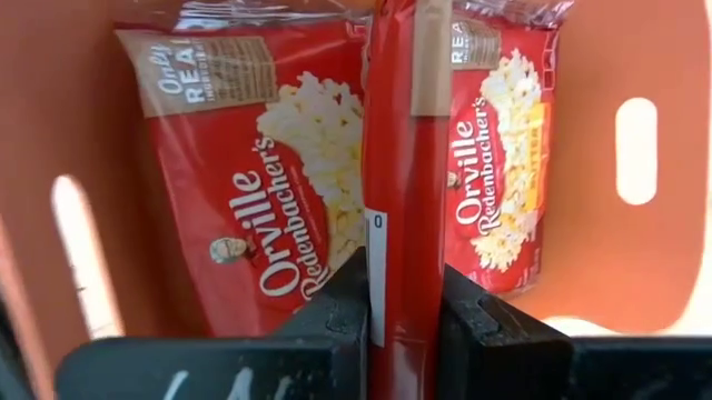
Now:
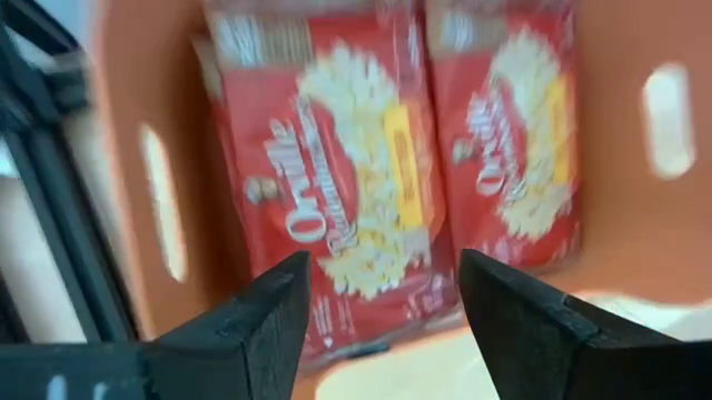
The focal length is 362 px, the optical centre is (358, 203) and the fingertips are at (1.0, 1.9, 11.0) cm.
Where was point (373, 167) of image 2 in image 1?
[344, 202]
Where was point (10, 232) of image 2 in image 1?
out of view
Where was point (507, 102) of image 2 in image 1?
[492, 129]
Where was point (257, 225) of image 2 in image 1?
[223, 285]
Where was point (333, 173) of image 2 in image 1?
[303, 216]
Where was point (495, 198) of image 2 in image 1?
[473, 227]
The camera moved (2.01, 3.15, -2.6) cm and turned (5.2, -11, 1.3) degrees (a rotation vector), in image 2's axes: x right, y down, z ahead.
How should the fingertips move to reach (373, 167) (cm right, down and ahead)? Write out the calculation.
Match in image 1: (344, 202)
Lens distortion: small
Corrected for the turn = (344, 202) rotated by (-5.2, 11, -1.3) degrees = (414, 235)
Shift in y = 235 - 167 = 68 px
Pixels from centre = 235 - 203 = 32 px
Depth = (focal length * move down - pixels from centre * move ahead) / shift = (362 * 3.15 - 32 * (-2.6)) / 68 = (1140.3 - (-83.2)) / 68 = 1223.5 / 68 = 18.0 cm
Right of the camera = (x - centre x) * depth / focal length = (373 - 358) * 18.0 / 362 = 0.7 cm
Down from the camera = (y - centre y) * depth / focal length = (167 - 203) * 18.0 / 362 = -1.8 cm
Offset = (right, down, depth) - fingertips = (0.7, -1.8, 18.0) - (1.0, 1.9, 11.0) = (-0.3, -3.7, 7.0) cm
Would closing now pinch that exact spot? no
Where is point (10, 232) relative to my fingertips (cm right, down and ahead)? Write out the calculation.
Match in image 1: out of view, so can't triangulate
Depth by eye ≈ 20.0 cm
Right of the camera ≈ -19.5 cm
Down from the camera ≈ 1.6 cm
Offset = (right, down, depth) - fingertips = (-19.5, 1.6, 20.0) - (1.0, 1.9, 11.0) = (-20.5, -0.3, 9.0) cm
Would closing now pinch that exact spot? no
